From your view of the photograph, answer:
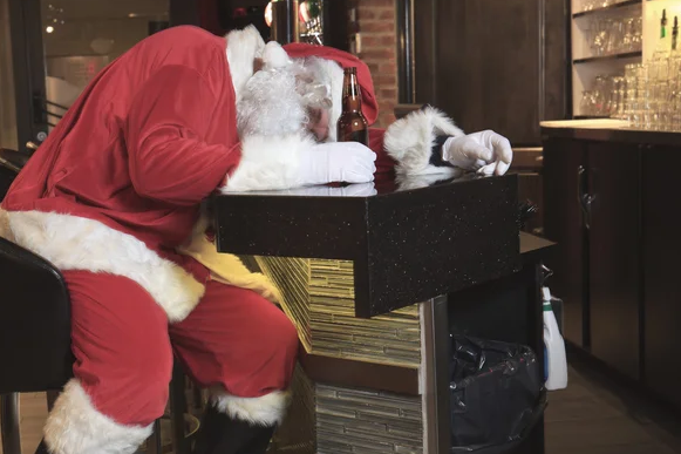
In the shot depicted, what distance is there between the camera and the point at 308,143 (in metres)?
1.79

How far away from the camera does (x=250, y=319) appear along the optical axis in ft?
6.90

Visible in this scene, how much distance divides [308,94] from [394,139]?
23 centimetres

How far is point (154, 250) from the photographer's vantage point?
1993 millimetres

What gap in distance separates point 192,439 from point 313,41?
9.52 ft

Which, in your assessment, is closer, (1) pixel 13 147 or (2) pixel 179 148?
(2) pixel 179 148

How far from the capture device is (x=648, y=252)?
326 cm

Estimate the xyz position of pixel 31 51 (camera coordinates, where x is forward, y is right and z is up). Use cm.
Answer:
(757, -248, 141)

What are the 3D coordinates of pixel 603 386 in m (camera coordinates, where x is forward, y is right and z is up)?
(3.60, 1.00, -0.61)

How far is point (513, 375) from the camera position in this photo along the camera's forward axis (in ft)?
6.88

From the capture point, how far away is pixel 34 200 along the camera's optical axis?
1941mm

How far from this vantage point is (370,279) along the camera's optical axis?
1479mm

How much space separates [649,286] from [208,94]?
1.98 meters

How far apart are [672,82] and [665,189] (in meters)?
0.50

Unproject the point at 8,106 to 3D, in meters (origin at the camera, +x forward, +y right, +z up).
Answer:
(7.66, -2.69, 0.98)

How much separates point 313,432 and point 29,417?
1.92m

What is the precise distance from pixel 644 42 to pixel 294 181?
3.25 metres

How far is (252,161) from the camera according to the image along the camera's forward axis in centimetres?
173

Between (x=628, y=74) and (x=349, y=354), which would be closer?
(x=349, y=354)

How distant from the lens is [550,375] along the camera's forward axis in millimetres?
2385

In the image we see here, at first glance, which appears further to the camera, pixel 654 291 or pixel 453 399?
pixel 654 291

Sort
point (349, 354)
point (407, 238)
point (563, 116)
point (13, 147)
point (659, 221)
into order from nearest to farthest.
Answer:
point (407, 238)
point (349, 354)
point (659, 221)
point (563, 116)
point (13, 147)

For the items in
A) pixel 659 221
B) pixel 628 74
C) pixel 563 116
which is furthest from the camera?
pixel 563 116
